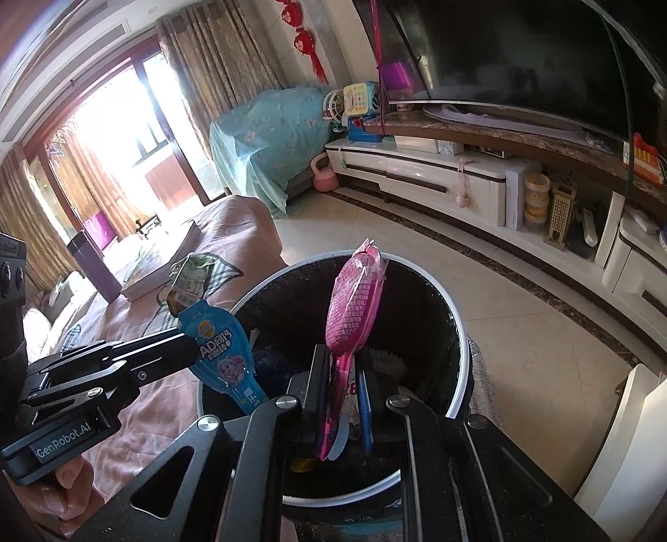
Prompt: Which is closest to the camera between the spot at pixel (294, 132) and the spot at pixel (372, 406)?
Response: spot at pixel (372, 406)

Prompt: How far back from the lens is the spot at pixel (396, 351)? I need it in millimetres. No need to be exact.
Response: 250

Prompt: Please report the distance between the lens and the spot at pixel (288, 449). I need it in millimetres. No need to be exact.
Response: 65

Prompt: Tell me if the spot at pixel (510, 104) is beyond 330 millimeters from the camera.
Response: yes

Prompt: What's the camera depth reading for the spot at pixel (515, 288)? I need it in millimetres. No need to be exact.
Response: 698

